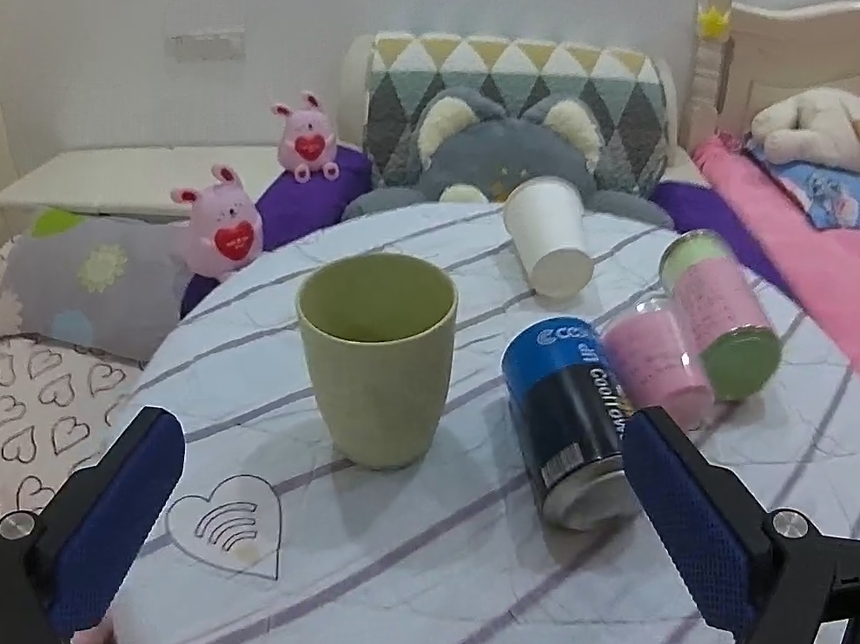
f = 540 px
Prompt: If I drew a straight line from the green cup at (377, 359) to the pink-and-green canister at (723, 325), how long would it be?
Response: 9.0 in

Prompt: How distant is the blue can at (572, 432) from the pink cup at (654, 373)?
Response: 3.1 in

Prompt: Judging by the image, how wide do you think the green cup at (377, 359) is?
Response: 2.8 in

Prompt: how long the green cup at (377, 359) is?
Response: 4.7 in

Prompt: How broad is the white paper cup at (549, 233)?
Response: 2.3 in

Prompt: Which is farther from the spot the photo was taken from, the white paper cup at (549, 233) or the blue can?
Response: the white paper cup

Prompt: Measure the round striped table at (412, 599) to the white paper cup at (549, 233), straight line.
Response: 11.6 in

